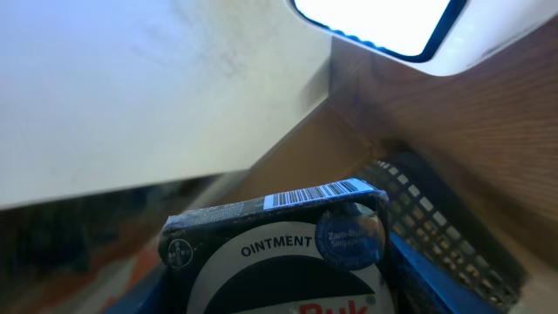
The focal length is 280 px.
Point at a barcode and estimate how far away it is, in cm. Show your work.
Position in the image: (347, 187)
Endpoints: (264, 202), (365, 183)
Size in the image = sqrt((365 - 264)^2 + (202 - 183)^2) = 103 px
Real size: about 2.7 cm
Distance = focal length * real size / size in the image = 280 * 2.7 / 103 = 7.3 cm
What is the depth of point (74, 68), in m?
0.17
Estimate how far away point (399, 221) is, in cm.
51.8
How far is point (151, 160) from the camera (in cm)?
34.0
